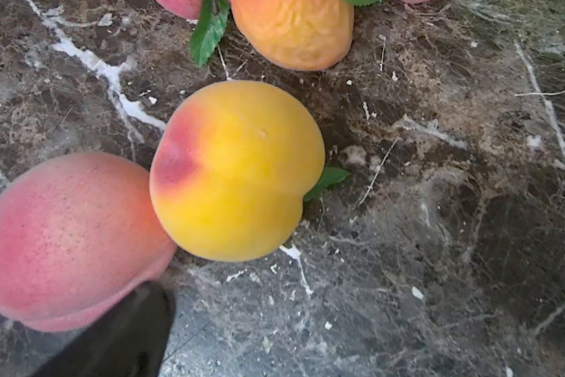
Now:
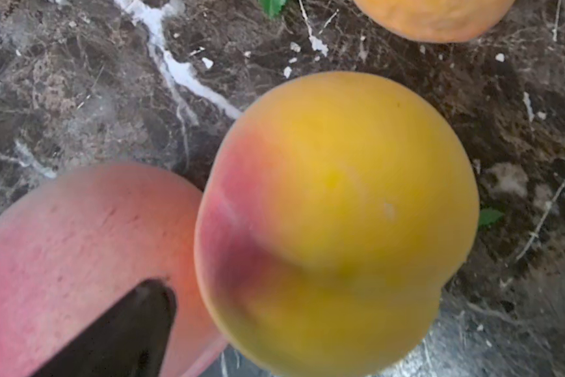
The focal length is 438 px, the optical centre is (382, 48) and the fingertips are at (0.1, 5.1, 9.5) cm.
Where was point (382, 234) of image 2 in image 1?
[267, 151]
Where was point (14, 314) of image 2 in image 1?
[35, 218]
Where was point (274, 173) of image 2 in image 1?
[202, 120]
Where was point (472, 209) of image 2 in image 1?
[318, 153]
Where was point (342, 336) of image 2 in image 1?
[245, 215]
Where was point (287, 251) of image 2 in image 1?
[209, 161]
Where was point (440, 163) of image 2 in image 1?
[296, 120]
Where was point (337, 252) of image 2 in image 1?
[241, 161]
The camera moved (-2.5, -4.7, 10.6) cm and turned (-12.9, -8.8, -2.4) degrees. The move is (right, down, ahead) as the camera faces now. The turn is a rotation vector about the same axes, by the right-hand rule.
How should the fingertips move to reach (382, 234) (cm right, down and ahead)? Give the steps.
Same point in image 1: (267, 151)
Lens distortion: small
With the camera's turn undone = (267, 151) rotated by (12.9, 8.8, 2.4) degrees = (337, 46)
Shift in y = 46 - 234 = -188 px
Pixels from centre = 46 - 48 = -2 px
Depth = (focal length * move down - pixels from centre * move ahead) / shift = (438 * (-4.7) - (-2) * 10.6) / (-188) = (-2058.6 - (-21.2)) / (-188) = -2037.4 / (-188) = 10.8 cm
Right of the camera: about 0.0 cm
Down from the camera: about 4.3 cm
From the fingertips = (right, down, depth) - fingertips = (0.0, 4.3, 10.8) - (0.1, 5.1, 9.5) = (-0.1, -0.8, 1.3) cm
Between the fingers? no
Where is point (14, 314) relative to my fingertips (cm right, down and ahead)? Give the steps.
Same point in image 1: (35, 218)
Lens distortion: small
With the camera's turn undone = (35, 218) rotated by (12.9, 8.8, 2.4) degrees = (144, 90)
Shift in y = 90 - 314 = -224 px
Pixels from centre = 90 - 48 = 42 px
Depth = (focal length * move down - pixels from centre * move ahead) / shift = (438 * (-4.7) - 42 * 10.6) / (-224) = (-2058.6 - 445.2) / (-224) = -2503.8 / (-224) = 11.2 cm
Right of the camera: about -9.5 cm
Down from the camera: about 6.4 cm
From the fingertips = (right, down, depth) - fingertips = (-9.5, 6.4, 11.2) - (0.1, 5.1, 9.5) = (-9.6, 1.3, 1.7) cm
Between the fingers? no
